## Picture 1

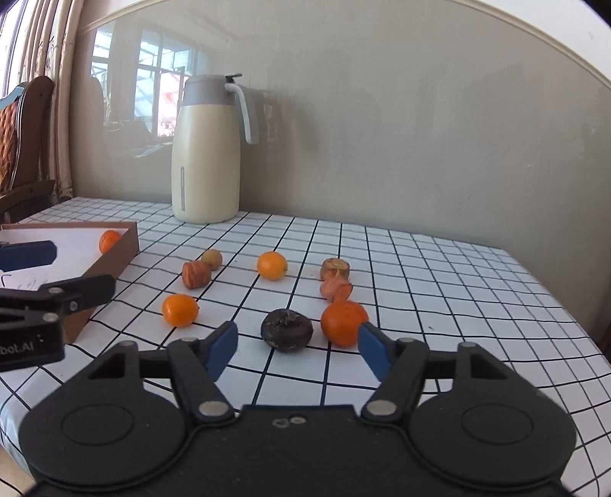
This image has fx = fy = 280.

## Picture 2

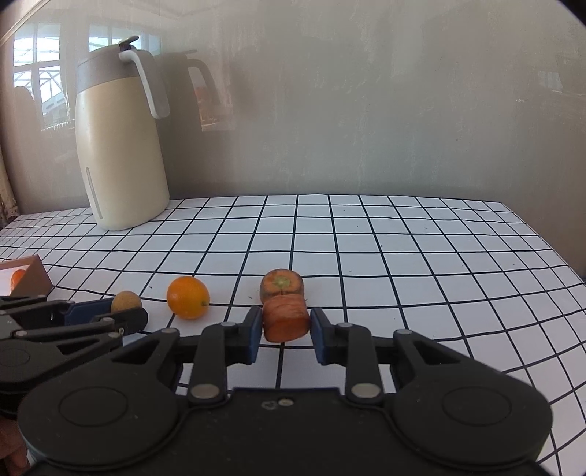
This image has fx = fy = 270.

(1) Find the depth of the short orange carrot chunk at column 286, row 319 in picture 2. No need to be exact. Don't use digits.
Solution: fourteen centimetres
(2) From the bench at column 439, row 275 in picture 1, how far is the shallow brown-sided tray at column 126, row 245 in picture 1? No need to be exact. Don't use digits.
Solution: forty-four centimetres
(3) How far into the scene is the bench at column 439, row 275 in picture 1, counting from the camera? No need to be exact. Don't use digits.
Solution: thirty-eight centimetres
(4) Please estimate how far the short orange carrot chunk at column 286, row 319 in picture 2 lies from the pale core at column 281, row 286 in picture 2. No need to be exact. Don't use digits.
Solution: seven centimetres
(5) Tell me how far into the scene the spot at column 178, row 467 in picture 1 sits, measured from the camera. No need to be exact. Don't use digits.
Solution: four centimetres
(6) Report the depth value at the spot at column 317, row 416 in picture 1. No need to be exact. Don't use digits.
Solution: six centimetres
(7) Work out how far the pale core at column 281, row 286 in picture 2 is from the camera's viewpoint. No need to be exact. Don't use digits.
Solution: twenty-one centimetres
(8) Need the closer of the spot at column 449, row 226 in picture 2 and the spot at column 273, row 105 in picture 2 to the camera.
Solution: the spot at column 449, row 226 in picture 2
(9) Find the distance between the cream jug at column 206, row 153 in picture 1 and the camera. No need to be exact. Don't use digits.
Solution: forty-four centimetres
